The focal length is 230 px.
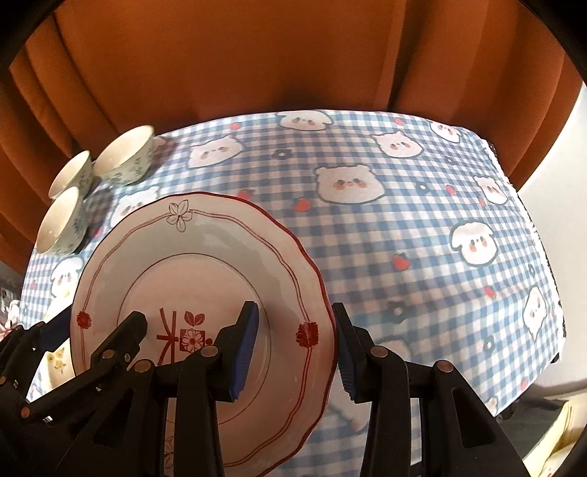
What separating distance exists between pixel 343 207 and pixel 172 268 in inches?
8.68

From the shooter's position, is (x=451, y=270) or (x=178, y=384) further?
(x=451, y=270)

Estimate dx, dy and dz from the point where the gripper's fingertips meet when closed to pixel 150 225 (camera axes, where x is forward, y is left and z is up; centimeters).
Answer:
(0.6, 9.9, 5.5)

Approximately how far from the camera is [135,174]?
11.26 inches

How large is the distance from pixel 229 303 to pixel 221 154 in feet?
0.974

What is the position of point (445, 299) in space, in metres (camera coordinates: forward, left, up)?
(0.224, -0.186, -0.058)

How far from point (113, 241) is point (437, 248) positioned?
0.351 metres

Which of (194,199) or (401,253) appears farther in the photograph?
(401,253)

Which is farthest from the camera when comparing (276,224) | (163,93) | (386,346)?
(163,93)

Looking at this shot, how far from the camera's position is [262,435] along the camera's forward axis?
85 millimetres

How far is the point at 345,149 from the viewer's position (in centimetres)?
34.6

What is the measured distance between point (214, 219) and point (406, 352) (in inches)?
8.75

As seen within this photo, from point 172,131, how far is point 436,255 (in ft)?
1.775

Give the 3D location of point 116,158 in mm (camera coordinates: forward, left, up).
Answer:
(300, 328, 174)

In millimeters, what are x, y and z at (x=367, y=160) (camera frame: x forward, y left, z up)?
(334, -123, 149)

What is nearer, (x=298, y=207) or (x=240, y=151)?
(x=298, y=207)

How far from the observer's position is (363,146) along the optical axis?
1.154 feet

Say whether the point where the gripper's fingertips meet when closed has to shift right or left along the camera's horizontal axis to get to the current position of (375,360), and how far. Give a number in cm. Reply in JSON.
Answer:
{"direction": "right", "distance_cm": 3.0}

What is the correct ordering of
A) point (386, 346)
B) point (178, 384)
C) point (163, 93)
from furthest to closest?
point (163, 93) > point (386, 346) > point (178, 384)

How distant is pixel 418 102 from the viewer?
1.215 ft

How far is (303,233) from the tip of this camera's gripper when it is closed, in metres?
0.151

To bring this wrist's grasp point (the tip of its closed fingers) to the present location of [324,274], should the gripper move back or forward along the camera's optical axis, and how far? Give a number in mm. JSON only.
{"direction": "forward", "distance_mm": 115}

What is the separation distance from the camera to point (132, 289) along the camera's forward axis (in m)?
0.136

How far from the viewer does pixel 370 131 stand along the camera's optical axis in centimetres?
37.8

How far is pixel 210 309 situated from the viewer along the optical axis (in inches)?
5.23

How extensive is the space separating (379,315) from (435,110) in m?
0.508

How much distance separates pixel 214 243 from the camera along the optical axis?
0.453 ft
